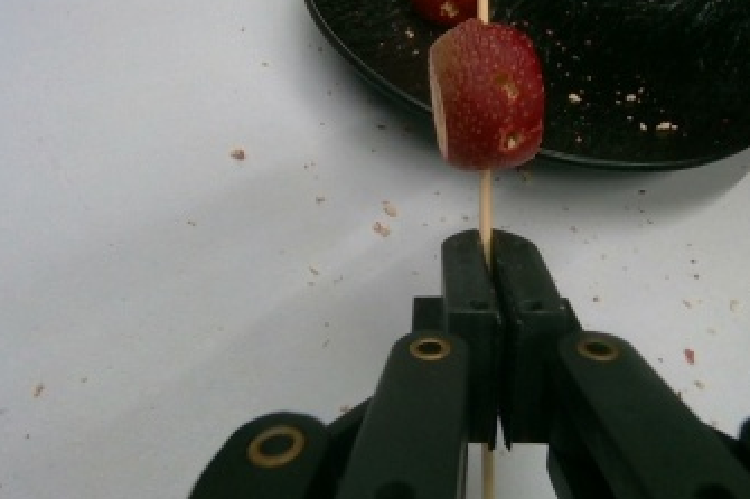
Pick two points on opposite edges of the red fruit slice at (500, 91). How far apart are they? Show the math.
Physical size ≈ 2.1 cm
Endpoints: (432, 102), (545, 84)
Size in pixels = sqrt((545 - 432)^2 + (102 - 84)^2) = 114 px
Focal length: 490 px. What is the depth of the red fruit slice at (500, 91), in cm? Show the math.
Distance = focal length * physical size / size in pixels = 490 * 2.1 / 114 = 9.0 cm
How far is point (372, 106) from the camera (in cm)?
18.2
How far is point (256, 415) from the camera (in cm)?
11.7
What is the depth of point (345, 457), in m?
0.064
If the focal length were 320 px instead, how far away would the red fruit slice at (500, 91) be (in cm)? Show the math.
Distance = focal length * physical size / size in pixels = 320 * 2.1 / 114 = 5.9 cm
